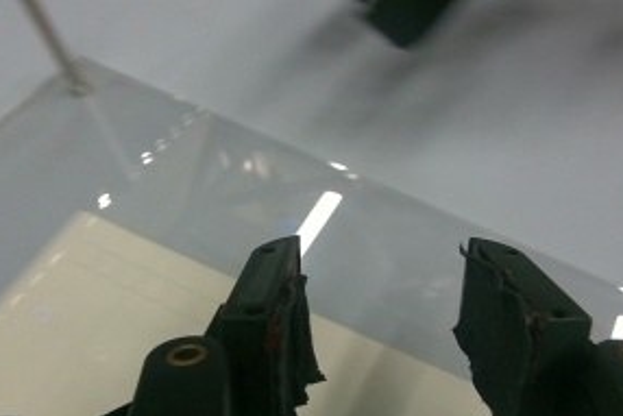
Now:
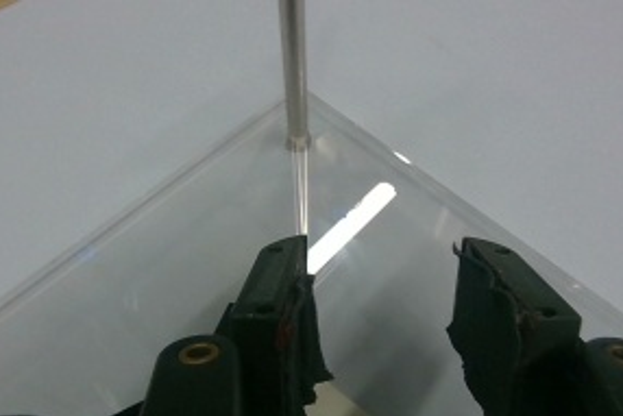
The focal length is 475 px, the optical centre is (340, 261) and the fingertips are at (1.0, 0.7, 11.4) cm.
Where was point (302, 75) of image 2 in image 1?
[64, 42]
